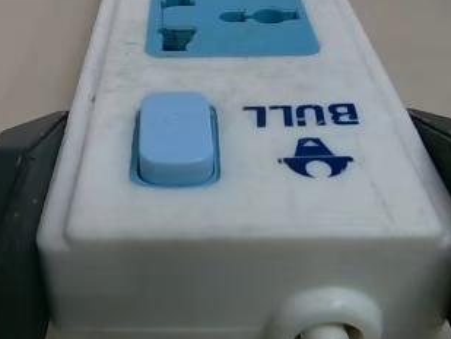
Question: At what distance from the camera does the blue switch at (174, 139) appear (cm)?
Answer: About 8.1 cm.

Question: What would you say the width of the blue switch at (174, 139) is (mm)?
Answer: I'd estimate 12 mm.

